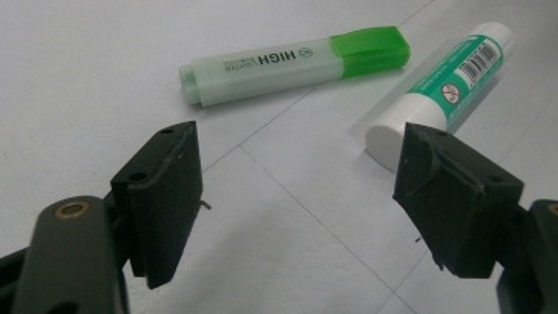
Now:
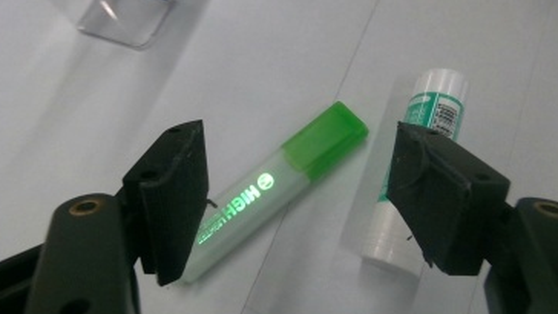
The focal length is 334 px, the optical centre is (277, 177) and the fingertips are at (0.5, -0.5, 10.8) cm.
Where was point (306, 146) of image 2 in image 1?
[351, 42]
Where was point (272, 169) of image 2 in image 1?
[314, 47]
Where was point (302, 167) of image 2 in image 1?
[342, 54]
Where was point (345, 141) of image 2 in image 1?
[388, 52]
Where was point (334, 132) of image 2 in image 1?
[381, 42]
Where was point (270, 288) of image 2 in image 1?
[269, 140]
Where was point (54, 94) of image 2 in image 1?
out of view
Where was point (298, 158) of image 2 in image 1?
[341, 47]
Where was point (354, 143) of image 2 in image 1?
[394, 63]
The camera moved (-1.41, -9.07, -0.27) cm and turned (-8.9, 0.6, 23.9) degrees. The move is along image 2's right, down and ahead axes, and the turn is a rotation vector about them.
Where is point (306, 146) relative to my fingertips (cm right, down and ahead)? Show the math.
Same point in image 1: (351, 42)
Lens distortion: small
Corrected for the turn = (351, 42) rotated by (8.9, -0.6, -23.9) degrees = (276, -41)
Disparity in y = -41 - 146 = -187 px
Pixels from centre = -41 - 177 = -218 px
Depth = (focal length * move down - pixels from centre * move ahead) / disparity = (334 * (-9.07) - (-218) * (-0.27)) / (-187) = (-3029.38 - 58.86) / (-187) = -3088.24 / (-187) = 16.5 cm
Right of the camera = (x - centre x) * depth / focal length = (306 - 277) * 16.5 / 334 = 1.4 cm
Down from the camera = (y - centre y) * depth / focal length = (146 - 177) * 16.5 / 334 = -1.5 cm
Offset = (right, down, depth) - fingertips = (1.4, -1.5, 16.5) - (0.5, -0.5, 10.8) = (0.9, -1.0, 5.7) cm
Would the fingertips close on that exact spot? no
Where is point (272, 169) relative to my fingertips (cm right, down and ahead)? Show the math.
Same point in image 1: (314, 47)
Lens distortion: small
Corrected for the turn = (314, 47) rotated by (8.9, -0.6, -23.9) degrees = (242, -19)
Disparity in y = -19 - 169 = -188 px
Pixels from centre = -19 - 177 = -196 px
Depth = (focal length * move down - pixels from centre * move ahead) / disparity = (334 * (-9.07) - (-196) * (-0.27)) / (-188) = (-3029.38 - 52.92) / (-188) = -3082.3 / (-188) = 16.4 cm
Right of the camera = (x - centre x) * depth / focal length = (272 - 277) * 16.4 / 334 = -0.2 cm
Down from the camera = (y - centre y) * depth / focal length = (169 - 177) * 16.4 / 334 = -0.4 cm
Offset = (right, down, depth) - fingertips = (-0.2, -0.4, 16.4) - (0.5, -0.5, 10.8) = (-0.7, 0.1, 5.6) cm
Would the fingertips close on that exact spot? no
